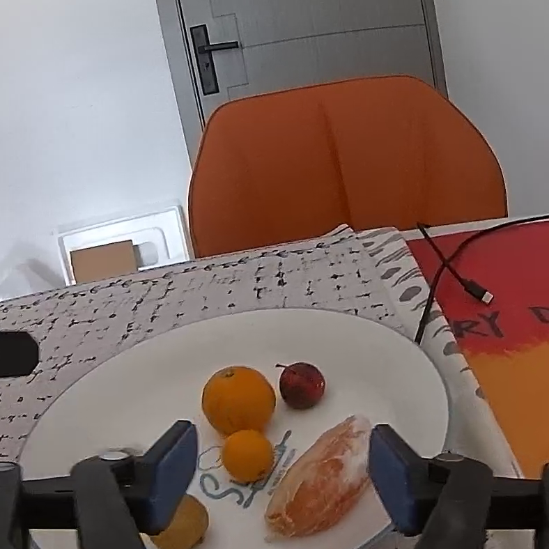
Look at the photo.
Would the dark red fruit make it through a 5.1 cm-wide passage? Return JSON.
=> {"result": true}
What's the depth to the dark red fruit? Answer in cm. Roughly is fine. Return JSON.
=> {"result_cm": 27}
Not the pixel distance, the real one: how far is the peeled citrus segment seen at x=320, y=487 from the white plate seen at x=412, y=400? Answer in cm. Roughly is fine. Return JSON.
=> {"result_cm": 6}
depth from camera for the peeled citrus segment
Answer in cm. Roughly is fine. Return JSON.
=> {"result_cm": 20}
